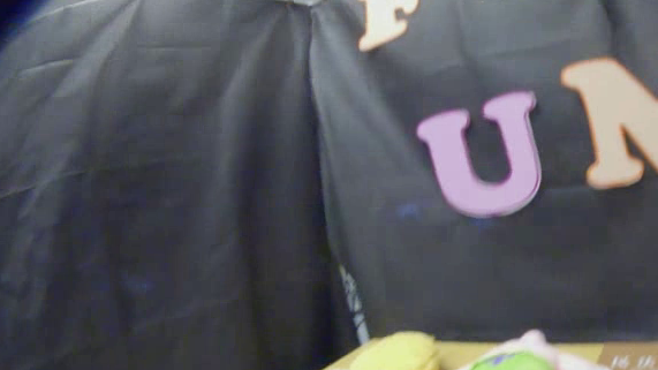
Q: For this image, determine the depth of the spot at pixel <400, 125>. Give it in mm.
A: The spot at pixel <400, 125> is at a depth of 1051 millimeters.
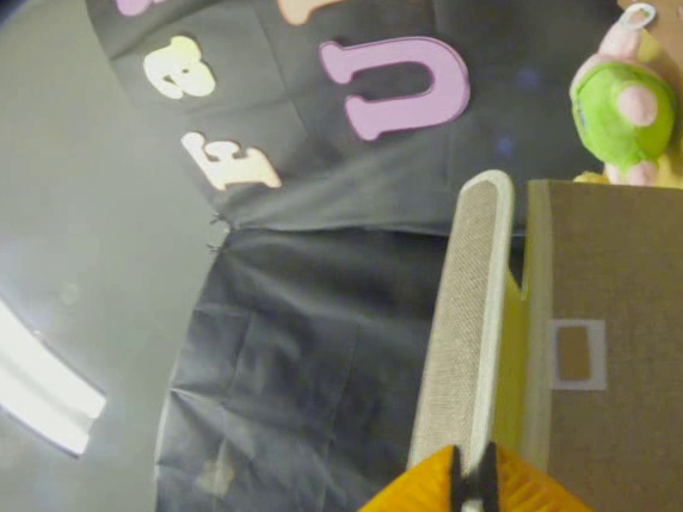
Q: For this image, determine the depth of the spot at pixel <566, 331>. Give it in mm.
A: The spot at pixel <566, 331> is at a depth of 160 millimeters.
